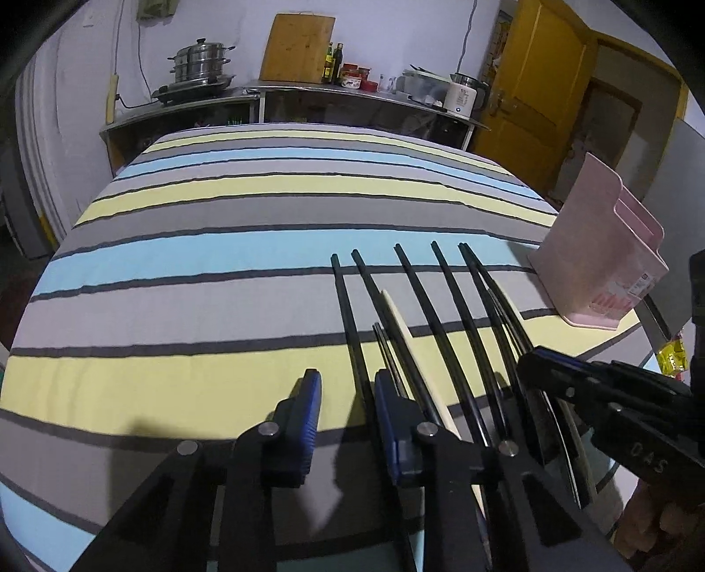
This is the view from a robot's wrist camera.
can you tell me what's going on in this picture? a gripper is over a table with a cloth on it, where several chopsticks lie near a pink container, with a kitchen counter in the background.
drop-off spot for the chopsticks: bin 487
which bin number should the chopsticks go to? bin 487
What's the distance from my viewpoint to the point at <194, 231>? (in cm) ~18.4 centimeters
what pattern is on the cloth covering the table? striped
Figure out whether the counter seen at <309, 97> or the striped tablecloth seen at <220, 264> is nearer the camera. the striped tablecloth
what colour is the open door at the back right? yellowish brown
